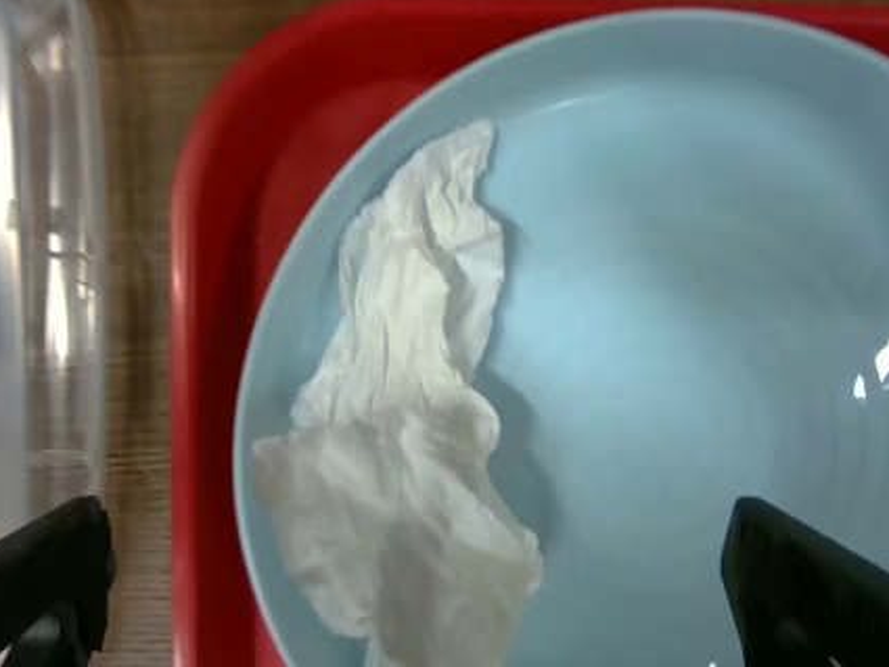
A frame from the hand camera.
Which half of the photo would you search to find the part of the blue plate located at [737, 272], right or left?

right

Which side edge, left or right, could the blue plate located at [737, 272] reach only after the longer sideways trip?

left

